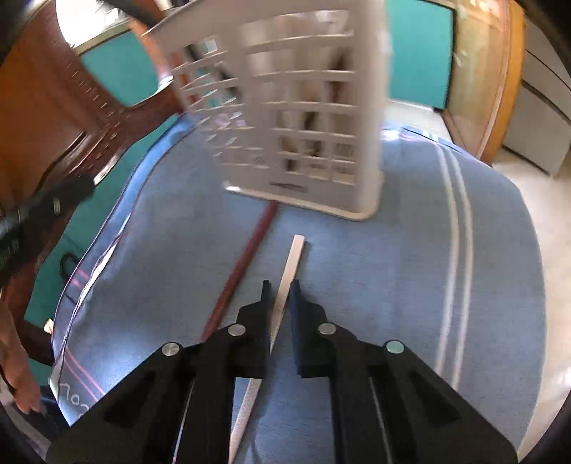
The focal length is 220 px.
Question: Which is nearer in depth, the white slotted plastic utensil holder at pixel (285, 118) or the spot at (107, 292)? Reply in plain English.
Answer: Between the spot at (107, 292) and the white slotted plastic utensil holder at pixel (285, 118), the nearer to the camera turns out to be the white slotted plastic utensil holder at pixel (285, 118).

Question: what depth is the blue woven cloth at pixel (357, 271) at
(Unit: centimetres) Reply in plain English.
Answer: The blue woven cloth at pixel (357, 271) is at a depth of 12.3 centimetres.

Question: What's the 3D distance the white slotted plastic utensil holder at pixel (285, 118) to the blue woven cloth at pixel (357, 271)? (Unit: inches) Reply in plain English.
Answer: The distance separating the white slotted plastic utensil holder at pixel (285, 118) and the blue woven cloth at pixel (357, 271) is roughly 3.8 inches.

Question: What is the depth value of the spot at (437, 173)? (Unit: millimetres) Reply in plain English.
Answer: The spot at (437, 173) has a depth from the camera of 146 millimetres.

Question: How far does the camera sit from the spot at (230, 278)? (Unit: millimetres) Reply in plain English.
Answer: In this image, the depth of the spot at (230, 278) is roughly 135 millimetres.

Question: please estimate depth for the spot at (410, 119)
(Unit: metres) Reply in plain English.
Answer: In this image, the depth of the spot at (410, 119) is roughly 0.951 metres.

